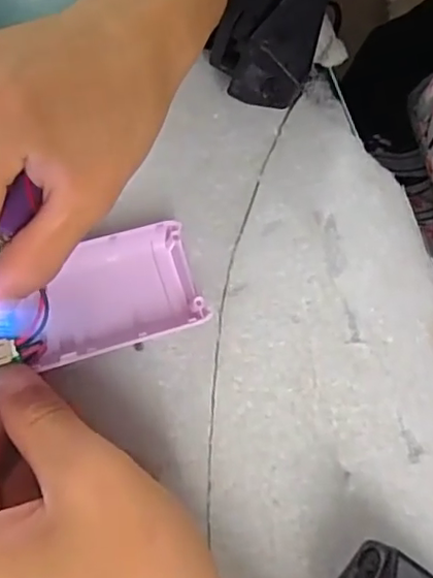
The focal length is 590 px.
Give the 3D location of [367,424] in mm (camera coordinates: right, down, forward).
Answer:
(55, 48, 245)

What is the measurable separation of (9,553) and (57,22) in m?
0.160

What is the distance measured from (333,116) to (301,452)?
14.9 cm

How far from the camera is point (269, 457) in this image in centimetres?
23.9

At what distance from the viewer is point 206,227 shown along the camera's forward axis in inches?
10.14

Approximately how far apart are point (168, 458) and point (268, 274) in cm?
8.2

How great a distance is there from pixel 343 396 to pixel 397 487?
35mm

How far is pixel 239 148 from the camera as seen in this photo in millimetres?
272

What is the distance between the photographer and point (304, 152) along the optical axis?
10.75 inches

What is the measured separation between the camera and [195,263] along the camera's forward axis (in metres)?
0.254

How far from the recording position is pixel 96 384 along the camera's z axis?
0.235m

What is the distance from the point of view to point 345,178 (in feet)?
0.889

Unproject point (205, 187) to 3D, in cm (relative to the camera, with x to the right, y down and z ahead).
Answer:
(-0.6, -4.7, 26.4)

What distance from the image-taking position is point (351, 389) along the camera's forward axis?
9.71 inches

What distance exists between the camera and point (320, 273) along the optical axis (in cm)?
25.8

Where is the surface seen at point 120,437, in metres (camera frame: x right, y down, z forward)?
(-0.037, 0.053, 0.232)

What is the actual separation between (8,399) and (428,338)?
0.541 ft

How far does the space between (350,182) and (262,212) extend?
43 millimetres
